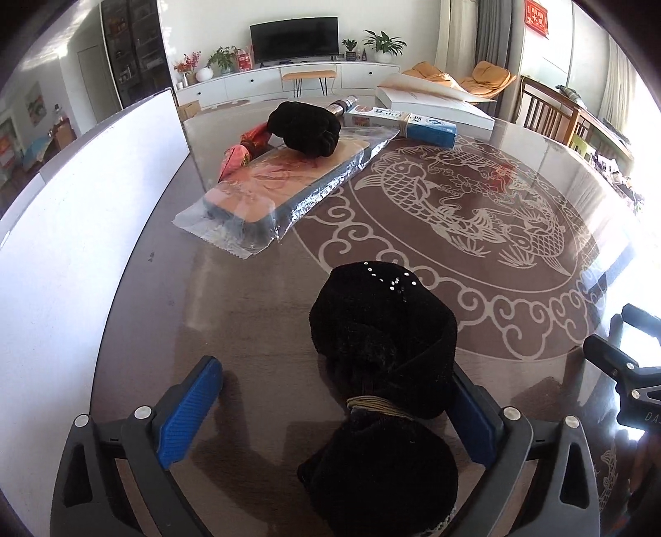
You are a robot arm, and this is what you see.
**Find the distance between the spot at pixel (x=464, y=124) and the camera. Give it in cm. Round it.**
About 33 cm.

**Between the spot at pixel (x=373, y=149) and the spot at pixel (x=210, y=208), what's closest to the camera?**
The spot at pixel (x=210, y=208).

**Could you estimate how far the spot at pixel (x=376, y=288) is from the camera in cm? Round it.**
About 10 cm.

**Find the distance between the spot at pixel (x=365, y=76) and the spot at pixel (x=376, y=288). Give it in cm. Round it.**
About 287 cm.

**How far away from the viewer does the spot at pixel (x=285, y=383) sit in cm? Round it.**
About 11 cm.

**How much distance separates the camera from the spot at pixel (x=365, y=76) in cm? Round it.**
About 194 cm.

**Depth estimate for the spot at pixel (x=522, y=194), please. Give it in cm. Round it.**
About 21 cm.

